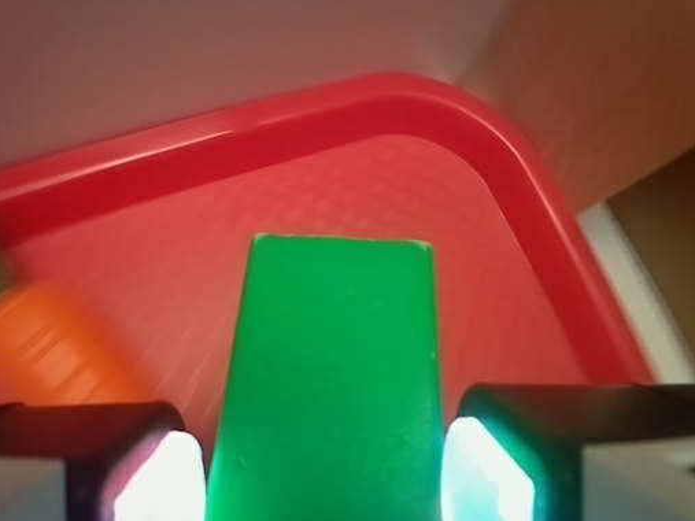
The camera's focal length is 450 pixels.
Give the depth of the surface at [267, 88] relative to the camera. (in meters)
0.152 m.
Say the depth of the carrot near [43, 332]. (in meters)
0.111 m.
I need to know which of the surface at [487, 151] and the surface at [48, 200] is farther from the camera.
The surface at [487, 151].
